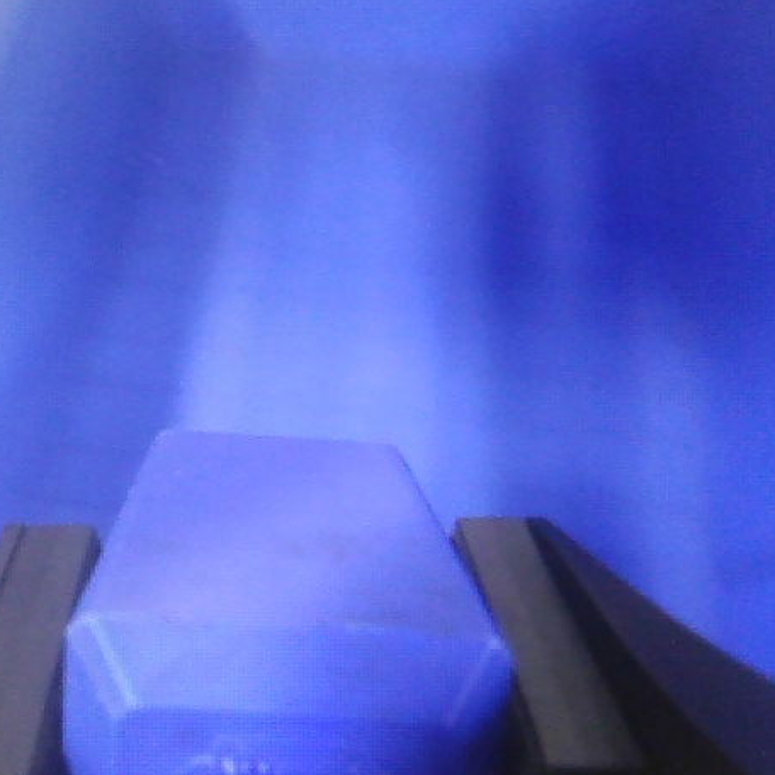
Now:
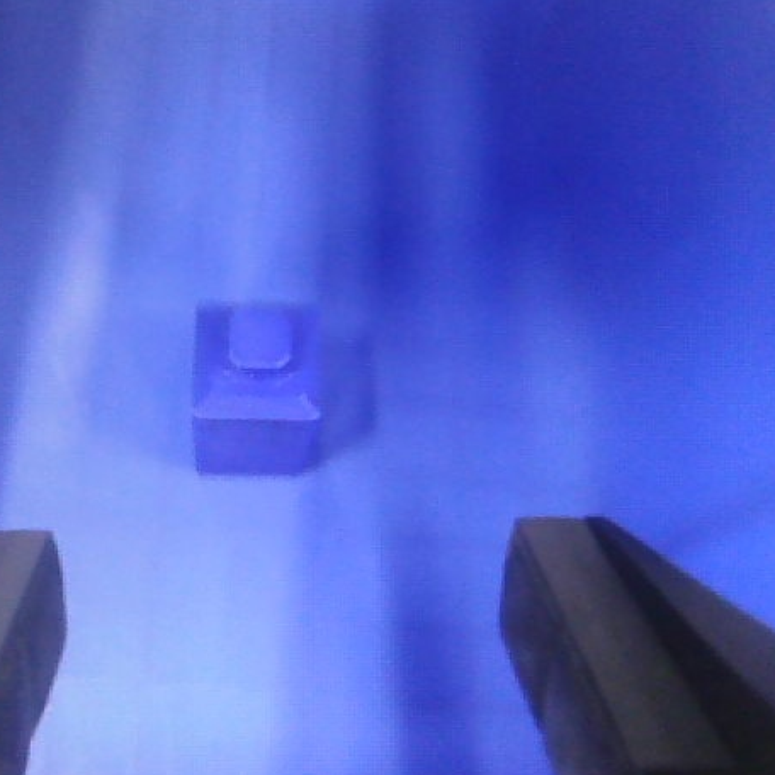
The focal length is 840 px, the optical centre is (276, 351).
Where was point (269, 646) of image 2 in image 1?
hidden
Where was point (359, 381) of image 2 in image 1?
[488, 392]
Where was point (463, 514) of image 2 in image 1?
[592, 524]
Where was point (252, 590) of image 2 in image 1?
hidden
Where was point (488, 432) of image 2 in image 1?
[617, 443]
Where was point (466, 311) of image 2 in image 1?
[595, 319]
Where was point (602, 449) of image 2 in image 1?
[734, 465]
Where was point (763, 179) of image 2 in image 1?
out of view
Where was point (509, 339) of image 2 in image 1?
[639, 347]
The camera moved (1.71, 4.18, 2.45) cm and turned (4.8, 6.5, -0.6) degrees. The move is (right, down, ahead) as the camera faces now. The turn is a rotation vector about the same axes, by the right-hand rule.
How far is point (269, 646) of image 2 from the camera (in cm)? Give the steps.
Match in image 1: hidden, so can't triangulate
Estimated depth ≈ 33.7 cm
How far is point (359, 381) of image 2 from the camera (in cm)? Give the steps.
Match in image 1: (488, 392)
Lens distortion: small
With the camera's turn undone = (488, 392) rotated by (-4.8, -6.5, 0.6) degrees = (389, 463)
Parallax in y = 463 - 381 = 82 px
Pixels from centre = 463 - 351 = 112 px
Depth = (focal length × move down - pixels from centre × move ahead) / parallax = (840 × 4.18 - 112 × 2.45) / 82 = (3511.2 - 274.4) / 82 = 3236.8 / 82 = 39.5 cm
